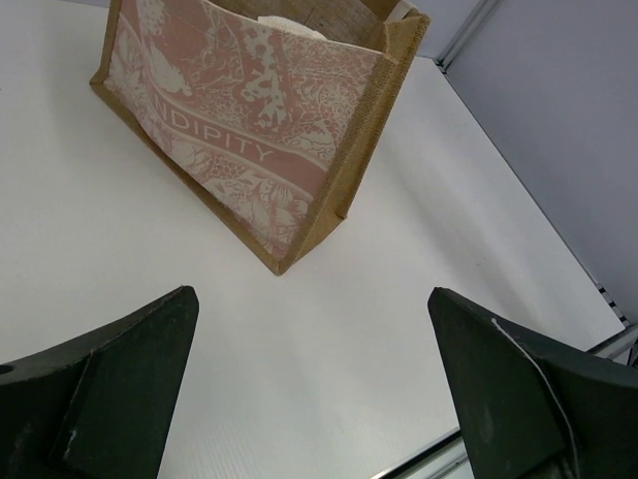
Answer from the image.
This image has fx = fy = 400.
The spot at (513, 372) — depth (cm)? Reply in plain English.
Close to 8.6cm.
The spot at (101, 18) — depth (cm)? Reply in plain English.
Close to 57.8cm.
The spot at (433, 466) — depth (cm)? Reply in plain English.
Close to 41.8cm.
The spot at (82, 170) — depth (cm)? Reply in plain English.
Close to 43.5cm.
